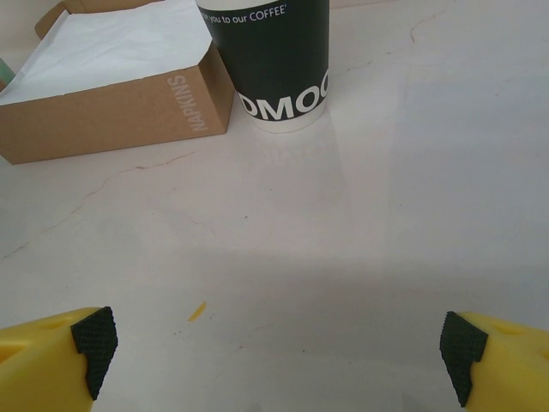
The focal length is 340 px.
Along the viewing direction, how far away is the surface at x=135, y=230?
0.219 m
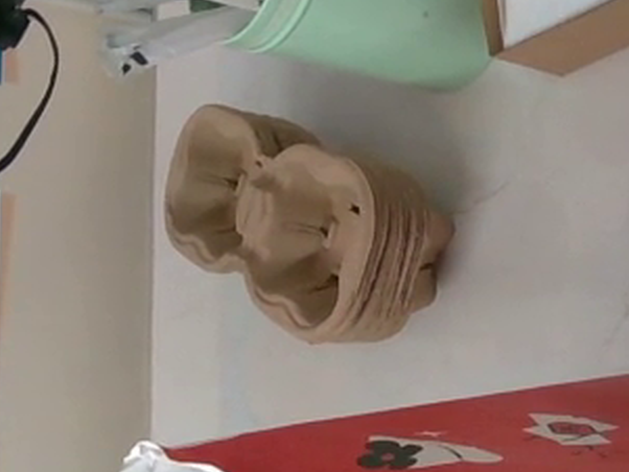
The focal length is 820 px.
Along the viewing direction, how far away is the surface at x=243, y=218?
0.524 m
